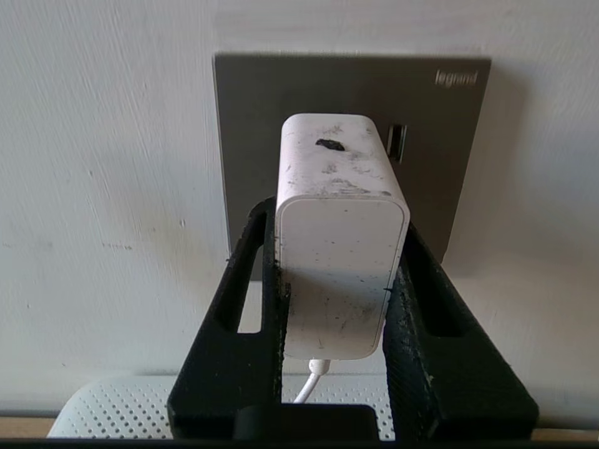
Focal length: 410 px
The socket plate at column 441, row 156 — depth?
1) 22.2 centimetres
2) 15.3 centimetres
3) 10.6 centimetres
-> 2
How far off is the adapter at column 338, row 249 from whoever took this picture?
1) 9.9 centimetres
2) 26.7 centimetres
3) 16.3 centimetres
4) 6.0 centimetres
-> 1
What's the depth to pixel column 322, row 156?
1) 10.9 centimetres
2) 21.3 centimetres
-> 1
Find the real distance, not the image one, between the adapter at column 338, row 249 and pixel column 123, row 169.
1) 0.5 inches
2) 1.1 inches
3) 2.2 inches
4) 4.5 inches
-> 4
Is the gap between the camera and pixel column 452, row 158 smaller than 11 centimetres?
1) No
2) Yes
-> 1
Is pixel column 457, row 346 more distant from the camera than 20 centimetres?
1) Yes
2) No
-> 2
